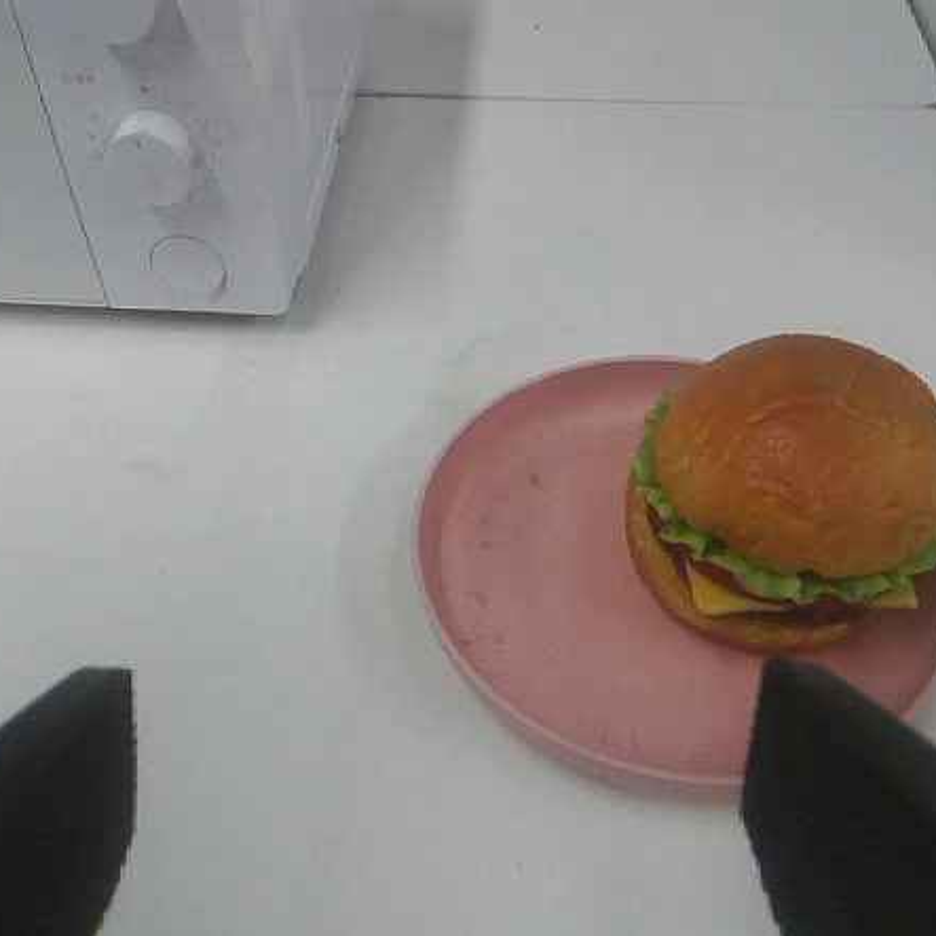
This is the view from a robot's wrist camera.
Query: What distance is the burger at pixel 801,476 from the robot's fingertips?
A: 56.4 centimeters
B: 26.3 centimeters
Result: B
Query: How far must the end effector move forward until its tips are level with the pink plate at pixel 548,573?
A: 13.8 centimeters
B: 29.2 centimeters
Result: B
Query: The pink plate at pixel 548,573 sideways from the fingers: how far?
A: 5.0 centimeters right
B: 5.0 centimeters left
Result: A
